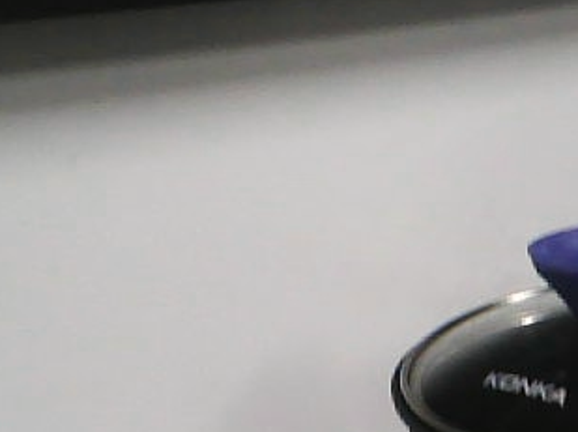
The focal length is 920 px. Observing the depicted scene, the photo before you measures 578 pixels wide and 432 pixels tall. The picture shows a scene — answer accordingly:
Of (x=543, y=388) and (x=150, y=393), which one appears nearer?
(x=543, y=388)

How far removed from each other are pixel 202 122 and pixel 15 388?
0.594 feet

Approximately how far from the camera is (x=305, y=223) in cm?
57.2

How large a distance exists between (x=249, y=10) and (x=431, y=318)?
0.231m

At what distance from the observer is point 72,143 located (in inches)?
20.59

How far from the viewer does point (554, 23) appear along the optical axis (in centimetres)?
60.2

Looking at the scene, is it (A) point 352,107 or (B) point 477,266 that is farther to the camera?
(B) point 477,266

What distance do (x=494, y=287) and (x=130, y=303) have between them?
0.245m

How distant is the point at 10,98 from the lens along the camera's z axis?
510 millimetres

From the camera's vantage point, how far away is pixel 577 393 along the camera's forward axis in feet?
1.002

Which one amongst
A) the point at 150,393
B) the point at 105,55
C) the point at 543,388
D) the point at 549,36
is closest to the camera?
the point at 543,388

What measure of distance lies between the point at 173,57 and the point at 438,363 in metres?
0.255

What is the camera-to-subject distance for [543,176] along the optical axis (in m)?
0.620

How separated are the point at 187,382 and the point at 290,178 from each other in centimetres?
13.8

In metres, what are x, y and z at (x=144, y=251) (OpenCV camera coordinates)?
(-0.082, 0.021, 0.545)

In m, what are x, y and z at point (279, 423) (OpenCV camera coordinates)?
(-0.006, 0.134, 0.592)

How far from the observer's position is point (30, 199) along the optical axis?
521mm

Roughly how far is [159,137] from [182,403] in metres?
0.161

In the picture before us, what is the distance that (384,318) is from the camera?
1.974 ft

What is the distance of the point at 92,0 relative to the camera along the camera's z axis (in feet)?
1.494

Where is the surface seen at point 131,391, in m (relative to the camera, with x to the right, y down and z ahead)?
(-0.092, 0.104, 0.557)

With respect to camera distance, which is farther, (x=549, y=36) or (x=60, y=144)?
(x=549, y=36)

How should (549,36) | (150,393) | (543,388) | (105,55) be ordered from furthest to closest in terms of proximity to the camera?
(549,36) > (150,393) > (105,55) > (543,388)
